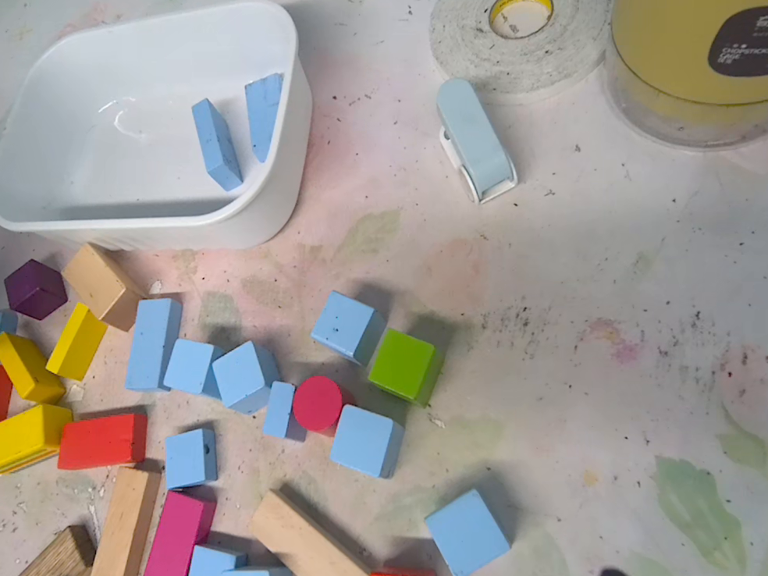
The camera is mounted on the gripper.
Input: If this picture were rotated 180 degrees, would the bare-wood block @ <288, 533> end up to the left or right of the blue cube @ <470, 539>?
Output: right
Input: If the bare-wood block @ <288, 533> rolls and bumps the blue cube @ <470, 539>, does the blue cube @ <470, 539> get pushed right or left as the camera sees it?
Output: right
